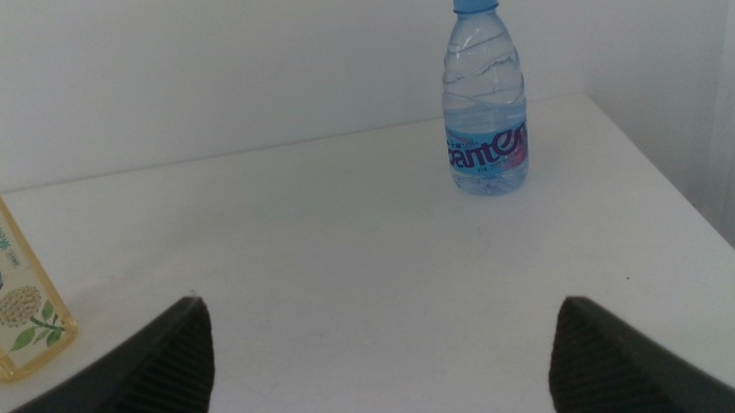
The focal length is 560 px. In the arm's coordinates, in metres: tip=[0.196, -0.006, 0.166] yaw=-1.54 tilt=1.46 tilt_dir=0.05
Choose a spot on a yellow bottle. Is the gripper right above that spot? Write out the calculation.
Yellow bottle: at (6, 282)
Where the gripper would land: below the picture
Offset right in the picture ≈ -0.249 m
Offset up in the picture ≈ 0.203 m
Picture right, in the arm's axes = (cos(yaw), sin(yaw)) = (cos(-1.54), sin(-1.54)) = (0.031, -1.000)
Picture up, in the arm's axes = (-sin(yaw), cos(yaw)) = (1.000, 0.031)
Move = offset right * picture right + offset up * picture up = -0.249 * (0.031, -1.000) + 0.203 * (1.000, 0.031) = (0.195, 0.255) m
Goal = tip + move = (0.196, -0.006) + (0.195, 0.255) = (0.391, 0.249) m
Distance to move = sqrt(0.195^2 + 0.255^2) = 0.321 m
Lined up (within 0.02 m)? 0.321 >= 0.02, so no
